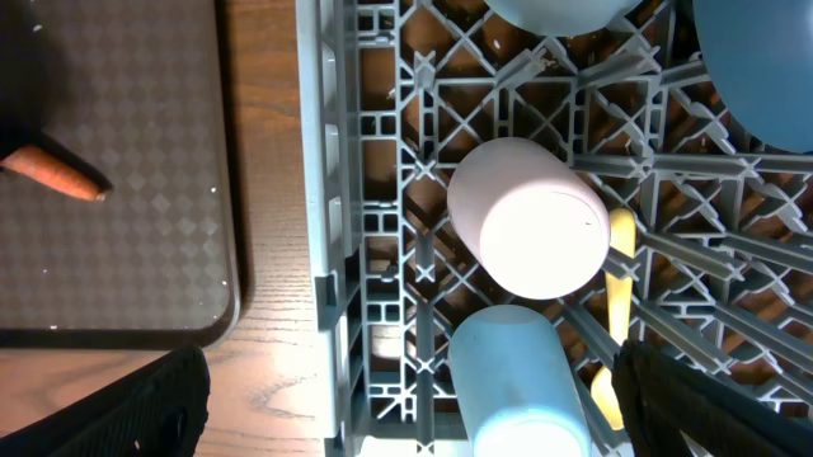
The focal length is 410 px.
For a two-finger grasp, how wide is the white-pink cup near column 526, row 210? roughly 0.056 m
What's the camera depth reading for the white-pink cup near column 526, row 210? roughly 0.175 m
